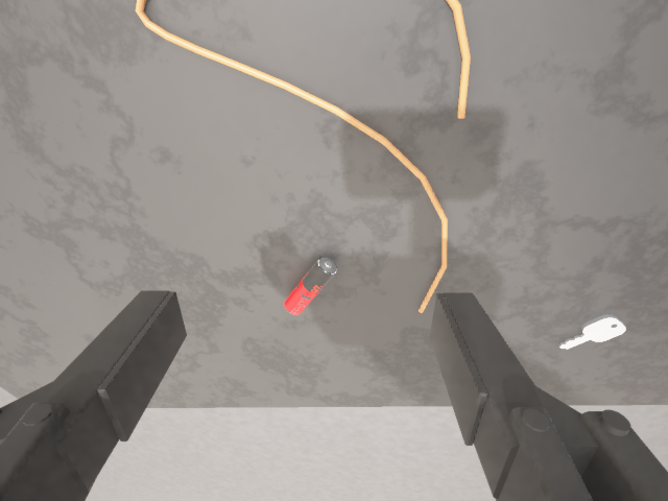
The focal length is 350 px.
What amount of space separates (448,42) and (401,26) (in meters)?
0.02

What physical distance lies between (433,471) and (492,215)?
2.72 m

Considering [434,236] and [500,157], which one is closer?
[500,157]

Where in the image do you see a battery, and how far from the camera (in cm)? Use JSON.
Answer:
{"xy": [310, 285], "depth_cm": 22.8}

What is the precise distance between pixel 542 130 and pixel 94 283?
0.32m

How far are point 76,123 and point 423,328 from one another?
9.96 inches

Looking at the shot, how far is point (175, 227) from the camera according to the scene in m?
0.23

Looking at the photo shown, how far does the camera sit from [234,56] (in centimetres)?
16.1

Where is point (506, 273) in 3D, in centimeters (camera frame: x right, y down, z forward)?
(10.8, 1.5, 21.8)

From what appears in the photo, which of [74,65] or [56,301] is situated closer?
[74,65]

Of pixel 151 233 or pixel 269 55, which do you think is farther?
pixel 151 233

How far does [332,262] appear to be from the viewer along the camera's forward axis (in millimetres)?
228

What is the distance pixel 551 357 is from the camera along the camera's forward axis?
26.1 centimetres

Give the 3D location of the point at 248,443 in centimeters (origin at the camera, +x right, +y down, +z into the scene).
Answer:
(-60.7, 137.4, 249.8)

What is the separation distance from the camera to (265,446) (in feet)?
8.18

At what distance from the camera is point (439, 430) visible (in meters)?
2.02

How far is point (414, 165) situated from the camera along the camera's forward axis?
0.18 metres

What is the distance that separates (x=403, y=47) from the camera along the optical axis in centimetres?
15.0

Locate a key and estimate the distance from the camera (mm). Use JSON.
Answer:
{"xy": [597, 331], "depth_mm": 234}
